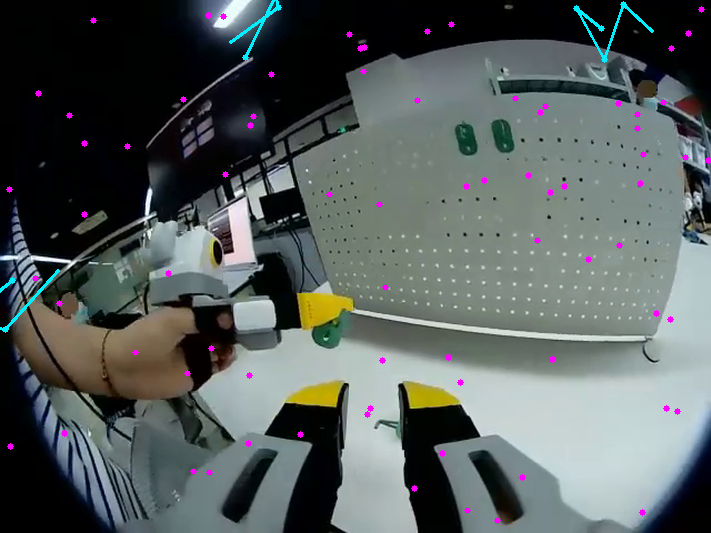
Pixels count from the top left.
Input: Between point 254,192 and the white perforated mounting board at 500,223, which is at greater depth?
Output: Point 254,192.
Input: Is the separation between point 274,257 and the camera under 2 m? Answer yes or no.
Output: No.
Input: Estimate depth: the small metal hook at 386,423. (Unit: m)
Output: 0.262 m.
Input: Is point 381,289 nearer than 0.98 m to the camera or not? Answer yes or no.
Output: Yes.
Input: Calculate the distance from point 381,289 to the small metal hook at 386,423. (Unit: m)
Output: 0.262 m.
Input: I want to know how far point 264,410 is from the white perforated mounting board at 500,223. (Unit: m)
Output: 0.466 m.
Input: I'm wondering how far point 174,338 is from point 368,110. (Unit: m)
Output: 3.131 m.
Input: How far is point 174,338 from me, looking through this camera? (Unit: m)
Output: 0.129 m.
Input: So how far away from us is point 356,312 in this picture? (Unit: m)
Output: 0.543 m.
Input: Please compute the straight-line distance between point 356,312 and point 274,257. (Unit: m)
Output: 2.234 m.
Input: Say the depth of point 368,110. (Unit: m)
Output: 2.450 m.
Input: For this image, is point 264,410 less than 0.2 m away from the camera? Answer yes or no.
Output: No.
